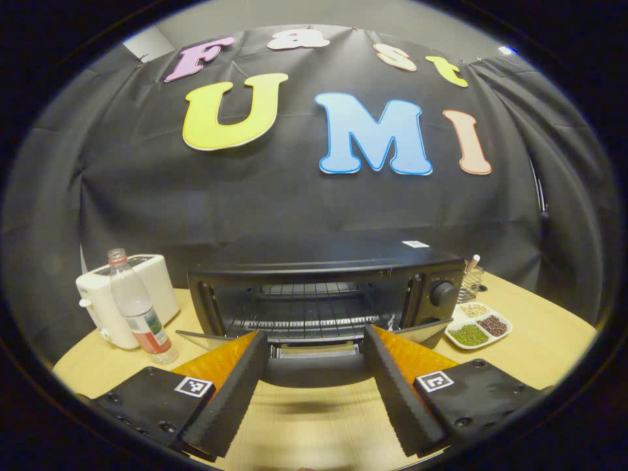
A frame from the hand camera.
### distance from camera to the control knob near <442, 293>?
Approximately 216 mm

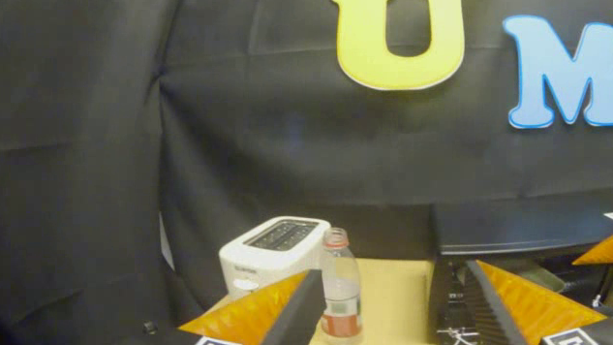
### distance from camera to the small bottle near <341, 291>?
Approximately 395 mm

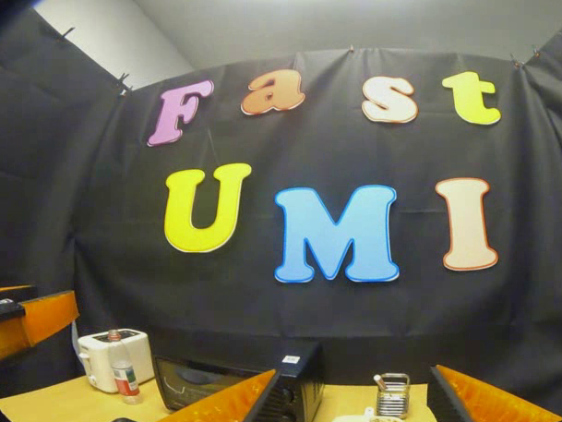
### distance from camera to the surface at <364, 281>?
Approximately 729 mm

